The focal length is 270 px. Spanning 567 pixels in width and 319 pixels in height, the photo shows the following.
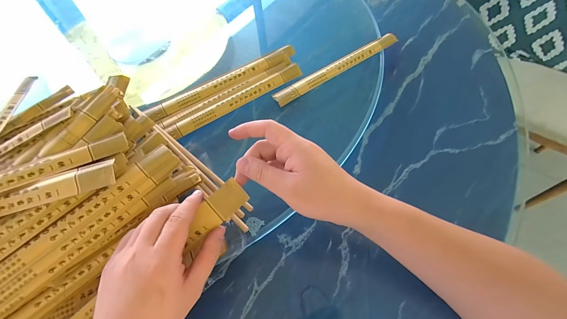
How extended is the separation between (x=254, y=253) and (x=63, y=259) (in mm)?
199

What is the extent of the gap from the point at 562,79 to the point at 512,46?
0.192 meters

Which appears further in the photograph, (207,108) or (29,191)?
(207,108)

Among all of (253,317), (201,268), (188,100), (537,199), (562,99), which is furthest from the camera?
(537,199)

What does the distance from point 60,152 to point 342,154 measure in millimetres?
339

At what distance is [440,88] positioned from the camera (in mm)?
477

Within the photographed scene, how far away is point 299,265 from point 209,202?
0.473 feet

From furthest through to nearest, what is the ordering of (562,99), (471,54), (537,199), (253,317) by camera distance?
(537,199), (562,99), (471,54), (253,317)

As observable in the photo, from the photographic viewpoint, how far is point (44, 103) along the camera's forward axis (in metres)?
0.368

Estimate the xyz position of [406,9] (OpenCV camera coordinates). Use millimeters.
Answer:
(279, -340, 607)

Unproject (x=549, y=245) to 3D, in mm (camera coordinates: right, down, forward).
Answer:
(1097, 357, 1103)

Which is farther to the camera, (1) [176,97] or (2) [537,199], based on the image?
(2) [537,199]

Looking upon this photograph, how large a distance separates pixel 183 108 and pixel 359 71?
304mm

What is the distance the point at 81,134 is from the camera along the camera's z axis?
0.303m

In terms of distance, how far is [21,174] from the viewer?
0.270 metres

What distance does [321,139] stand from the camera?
412 mm

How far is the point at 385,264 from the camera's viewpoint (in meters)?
0.326

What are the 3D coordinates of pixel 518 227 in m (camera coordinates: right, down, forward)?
(0.984, 0.286, 1.117)

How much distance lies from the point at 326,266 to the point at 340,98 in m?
0.268

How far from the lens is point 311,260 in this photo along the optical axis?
1.115 feet

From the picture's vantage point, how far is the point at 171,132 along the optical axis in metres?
0.404

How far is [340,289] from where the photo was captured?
0.321 metres

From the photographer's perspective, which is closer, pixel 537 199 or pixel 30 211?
pixel 30 211
